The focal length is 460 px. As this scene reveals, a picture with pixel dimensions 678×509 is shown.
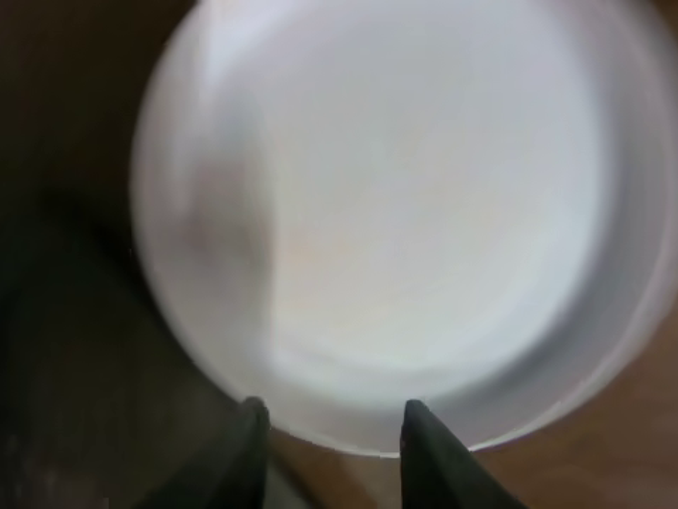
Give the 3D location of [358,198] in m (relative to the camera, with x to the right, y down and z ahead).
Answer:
(0.008, -0.023, 0.188)

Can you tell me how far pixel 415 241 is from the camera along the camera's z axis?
0.185 m

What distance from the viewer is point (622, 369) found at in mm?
175

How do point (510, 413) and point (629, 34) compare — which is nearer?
point (629, 34)

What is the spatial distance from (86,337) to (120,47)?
152mm

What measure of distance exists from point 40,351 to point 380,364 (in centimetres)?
20.2

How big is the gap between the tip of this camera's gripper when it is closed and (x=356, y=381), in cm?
10.9

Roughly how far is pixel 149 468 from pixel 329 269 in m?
0.165

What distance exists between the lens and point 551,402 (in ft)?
0.531

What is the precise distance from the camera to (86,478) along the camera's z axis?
27.2 cm

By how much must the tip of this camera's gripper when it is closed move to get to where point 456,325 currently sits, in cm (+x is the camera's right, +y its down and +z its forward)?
(5.0, -0.6, 9.2)

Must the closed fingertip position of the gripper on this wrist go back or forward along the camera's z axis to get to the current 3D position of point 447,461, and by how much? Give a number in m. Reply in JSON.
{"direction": "back", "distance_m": 0.028}

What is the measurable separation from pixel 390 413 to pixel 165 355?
4.74 inches

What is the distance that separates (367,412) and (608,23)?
0.536 feet

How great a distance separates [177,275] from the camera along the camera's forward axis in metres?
0.193

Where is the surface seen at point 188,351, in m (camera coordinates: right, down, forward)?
(-0.076, 0.049, 0.231)

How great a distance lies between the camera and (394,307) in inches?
7.58

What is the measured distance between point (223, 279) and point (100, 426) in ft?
0.442

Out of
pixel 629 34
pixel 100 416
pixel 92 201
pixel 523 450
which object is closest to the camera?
pixel 629 34

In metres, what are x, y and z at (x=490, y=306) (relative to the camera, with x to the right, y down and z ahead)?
(0.060, 0.020, 0.182)

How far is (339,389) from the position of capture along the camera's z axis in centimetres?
20.1

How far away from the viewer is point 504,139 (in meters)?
0.168

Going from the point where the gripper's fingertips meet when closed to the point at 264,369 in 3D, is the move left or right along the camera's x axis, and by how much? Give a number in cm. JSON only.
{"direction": "left", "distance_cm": 3.1}

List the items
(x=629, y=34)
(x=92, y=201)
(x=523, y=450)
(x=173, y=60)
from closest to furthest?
1. (x=629, y=34)
2. (x=173, y=60)
3. (x=523, y=450)
4. (x=92, y=201)

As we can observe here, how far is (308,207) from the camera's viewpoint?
0.194 meters

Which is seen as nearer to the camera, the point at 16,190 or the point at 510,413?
the point at 510,413

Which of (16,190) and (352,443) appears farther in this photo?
(16,190)
